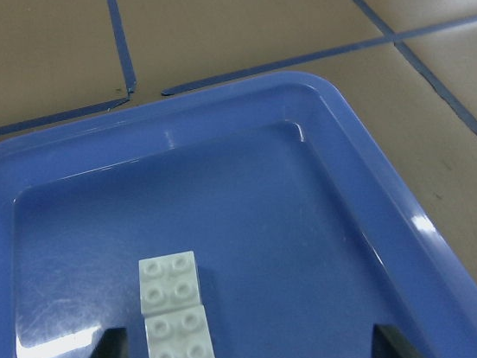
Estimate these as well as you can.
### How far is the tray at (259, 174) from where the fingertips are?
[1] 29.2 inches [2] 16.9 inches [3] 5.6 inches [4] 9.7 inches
[3]

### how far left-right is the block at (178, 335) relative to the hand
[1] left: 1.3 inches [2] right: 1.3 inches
[1]

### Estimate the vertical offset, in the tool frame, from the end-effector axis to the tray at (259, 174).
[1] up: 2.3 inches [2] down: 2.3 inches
[1]

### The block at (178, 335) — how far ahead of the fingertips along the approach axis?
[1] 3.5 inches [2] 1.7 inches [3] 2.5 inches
[2]

